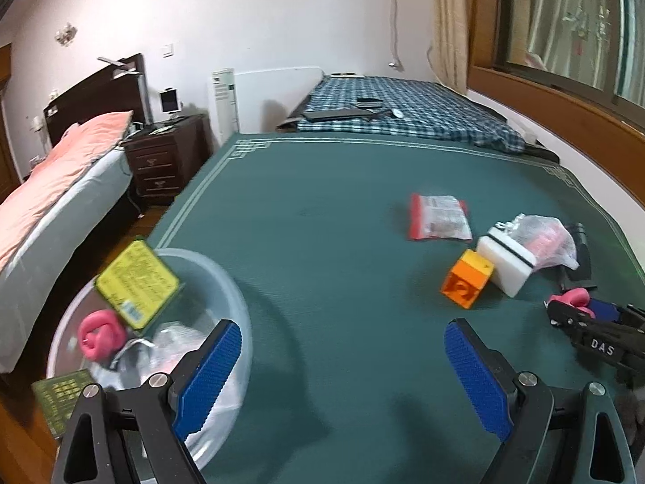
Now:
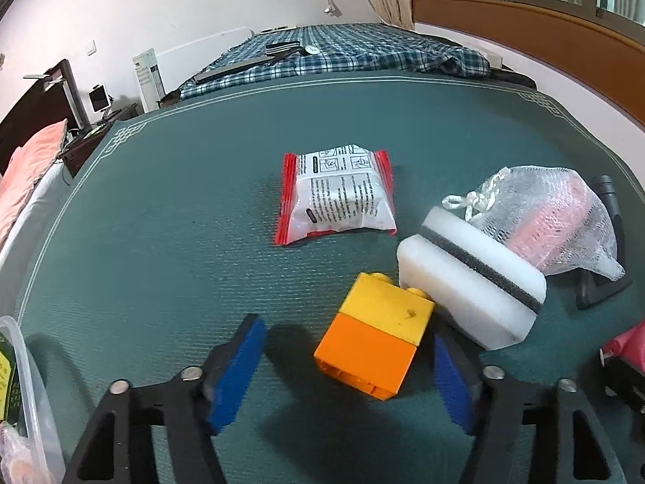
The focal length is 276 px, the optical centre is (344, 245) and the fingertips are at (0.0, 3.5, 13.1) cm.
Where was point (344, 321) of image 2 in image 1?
[463, 263]
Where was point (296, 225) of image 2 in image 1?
[424, 230]
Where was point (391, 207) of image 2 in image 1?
[469, 228]
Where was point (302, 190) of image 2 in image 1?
[428, 213]
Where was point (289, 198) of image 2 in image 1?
[419, 216]
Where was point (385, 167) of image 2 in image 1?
[464, 209]
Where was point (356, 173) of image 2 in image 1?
[454, 210]
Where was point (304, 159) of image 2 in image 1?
[427, 198]
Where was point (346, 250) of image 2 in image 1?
[446, 246]
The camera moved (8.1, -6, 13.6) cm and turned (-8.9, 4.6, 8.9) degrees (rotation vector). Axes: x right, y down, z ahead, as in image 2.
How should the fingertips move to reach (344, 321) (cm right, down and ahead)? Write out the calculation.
Same point in image 1: (463, 263)
Lens distortion: small
With the camera's turn undone = (463, 263) rotated by (8.9, -4.6, -8.9) degrees = (436, 204)
Parallax in y = 204 - 321 = -117 px
Pixels from centre = 204 - 245 = -41 px
Depth = (focal length · move down - pixels from centre · move ahead) / parallax = (276 · (-6) - (-41) · 13.6) / (-117) = (-1656 - (-557.6)) / (-117) = -1098.4 / (-117) = 9.4 cm
Right of the camera = (x - centre x) · depth / focal length = (344 - 344) · 9.4 / 276 = 0.0 cm
Down from the camera = (y - centre y) · depth / focal length = (321 - 245) · 9.4 / 276 = 2.6 cm
From the fingertips = (right, down, depth) - fingertips = (0.0, 2.6, 9.4) - (0.0, 3.5, 13.1) = (0.0, -0.9, -3.7) cm
Between the fingers? maybe
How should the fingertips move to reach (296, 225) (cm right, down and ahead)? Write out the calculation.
Same point in image 1: (424, 230)
Lens distortion: small
With the camera's turn undone = (424, 230) rotated by (8.9, -4.6, -8.9) degrees = (396, 176)
Parallax in x = 396 - 296 = 100 px
Pixels from centre = 396 - 344 = 52 px
Depth = (focal length · move right - pixels from centre · move ahead) / parallax = (276 · 8.1 - 52 · 13.6) / 100 = (2235.6 - 707.2) / 100 = 1528.4 / 100 = 15.3 cm
Right of the camera = (x - centre x) · depth / focal length = (296 - 344) · 15.3 / 276 = -2.7 cm
Down from the camera = (y - centre y) · depth / focal length = (225 - 245) · 15.3 / 276 = -1.1 cm
From the fingertips = (right, down, depth) - fingertips = (-2.7, -1.1, 15.3) - (0.0, 3.5, 13.1) = (-2.7, -4.6, 2.2) cm
Between the fingers? no
